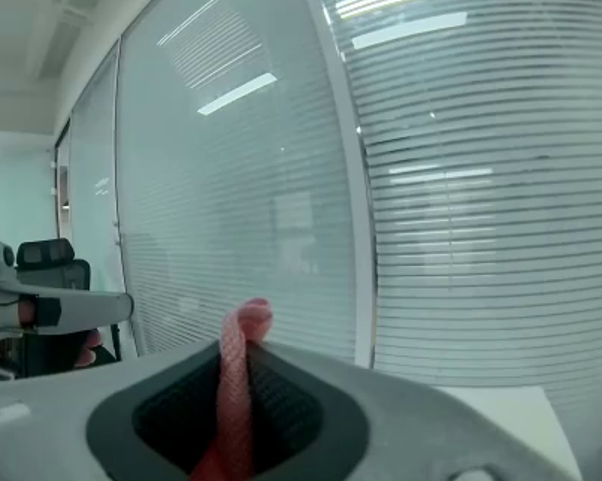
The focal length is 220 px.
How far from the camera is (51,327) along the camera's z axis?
8.2cm

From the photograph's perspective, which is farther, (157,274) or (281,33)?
(157,274)

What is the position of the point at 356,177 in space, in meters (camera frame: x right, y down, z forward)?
(0.118, -0.130, 0.472)

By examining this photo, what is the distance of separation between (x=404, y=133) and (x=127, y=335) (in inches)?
56.43

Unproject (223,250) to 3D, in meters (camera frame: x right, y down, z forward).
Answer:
(-0.225, 0.031, 0.632)

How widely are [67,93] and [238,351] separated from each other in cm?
287.5

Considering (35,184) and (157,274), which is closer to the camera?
(157,274)

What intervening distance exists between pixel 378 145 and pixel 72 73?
284.5cm

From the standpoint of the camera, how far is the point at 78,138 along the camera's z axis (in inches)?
42.74

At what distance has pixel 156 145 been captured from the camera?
2.321ft

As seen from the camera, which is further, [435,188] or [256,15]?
[256,15]

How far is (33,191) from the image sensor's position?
4.248ft

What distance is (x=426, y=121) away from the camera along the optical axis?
413 mm

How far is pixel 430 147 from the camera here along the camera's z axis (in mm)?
419

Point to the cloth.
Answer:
[229, 433]

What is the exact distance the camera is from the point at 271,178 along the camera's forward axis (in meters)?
0.550

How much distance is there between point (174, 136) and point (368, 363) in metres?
0.900

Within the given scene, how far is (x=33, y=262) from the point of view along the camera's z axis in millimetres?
667
